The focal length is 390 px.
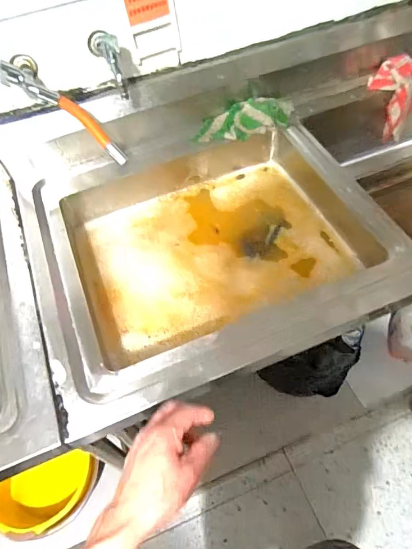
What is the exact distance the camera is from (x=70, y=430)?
1.726 feet

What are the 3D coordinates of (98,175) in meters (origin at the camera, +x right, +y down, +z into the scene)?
(-0.234, -0.215, 0.852)

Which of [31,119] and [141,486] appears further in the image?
[31,119]

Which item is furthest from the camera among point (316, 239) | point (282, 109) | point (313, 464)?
point (313, 464)

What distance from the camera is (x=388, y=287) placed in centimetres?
66.4

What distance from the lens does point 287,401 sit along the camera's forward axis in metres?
1.381

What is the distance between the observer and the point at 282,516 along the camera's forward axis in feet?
4.080

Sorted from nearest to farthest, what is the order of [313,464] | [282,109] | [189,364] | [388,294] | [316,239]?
[189,364] < [388,294] < [316,239] < [282,109] < [313,464]

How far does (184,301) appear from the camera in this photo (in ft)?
2.458

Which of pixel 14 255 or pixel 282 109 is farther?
pixel 282 109

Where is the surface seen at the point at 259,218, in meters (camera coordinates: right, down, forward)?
(0.116, -0.122, 0.849)

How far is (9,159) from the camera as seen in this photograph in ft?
2.610

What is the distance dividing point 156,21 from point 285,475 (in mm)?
1322

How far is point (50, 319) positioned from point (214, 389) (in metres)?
0.843

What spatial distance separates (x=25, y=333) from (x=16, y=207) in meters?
0.304

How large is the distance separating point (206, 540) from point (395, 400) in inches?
31.37

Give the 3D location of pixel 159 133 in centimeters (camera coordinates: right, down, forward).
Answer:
(-10.4, -31.4, 87.8)

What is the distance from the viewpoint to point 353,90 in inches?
37.28

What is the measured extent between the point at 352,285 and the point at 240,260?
0.219m

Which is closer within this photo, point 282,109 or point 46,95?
point 46,95

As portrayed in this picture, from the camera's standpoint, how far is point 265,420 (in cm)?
134.6

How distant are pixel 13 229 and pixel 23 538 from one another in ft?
2.705

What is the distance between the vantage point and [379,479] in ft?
4.203
